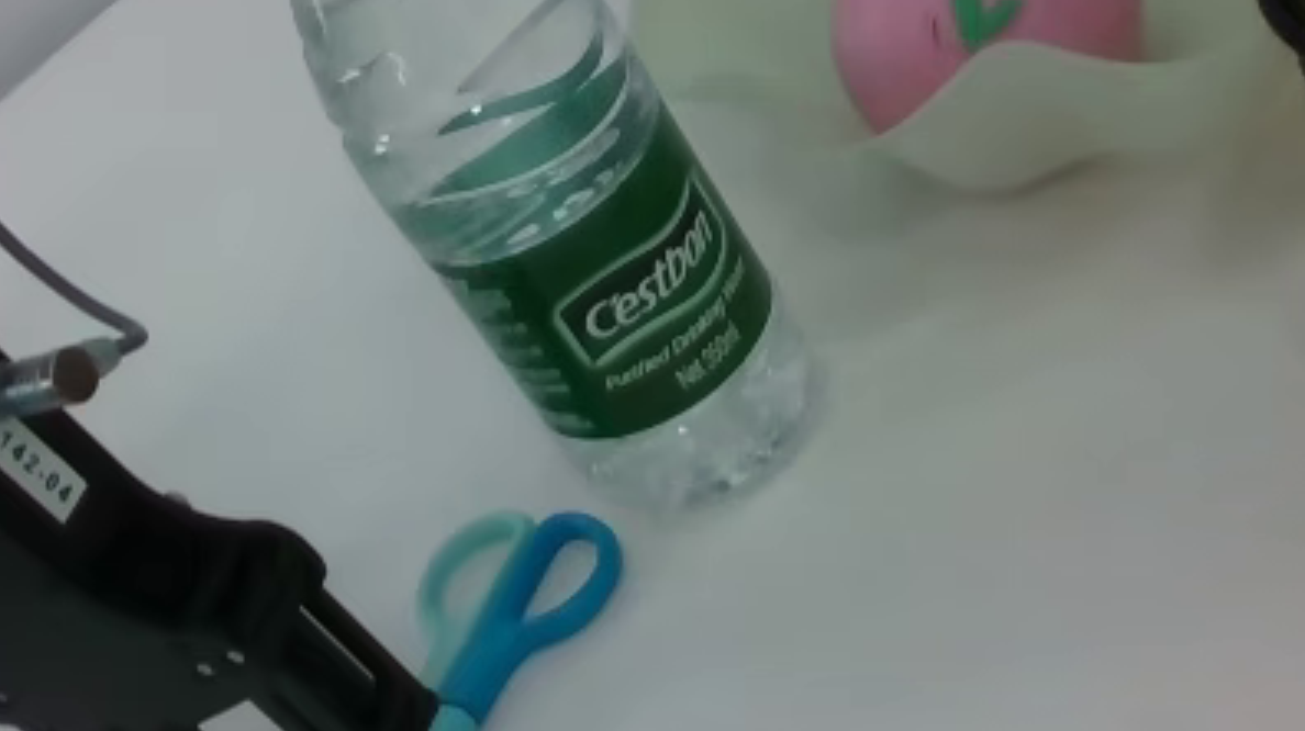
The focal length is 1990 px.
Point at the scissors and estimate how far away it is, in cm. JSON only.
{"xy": [449, 722], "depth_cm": 41.3}
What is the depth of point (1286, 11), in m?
0.290
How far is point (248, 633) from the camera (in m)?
0.334
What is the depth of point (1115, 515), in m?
0.375
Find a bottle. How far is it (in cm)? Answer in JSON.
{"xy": [535, 215], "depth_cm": 37.1}
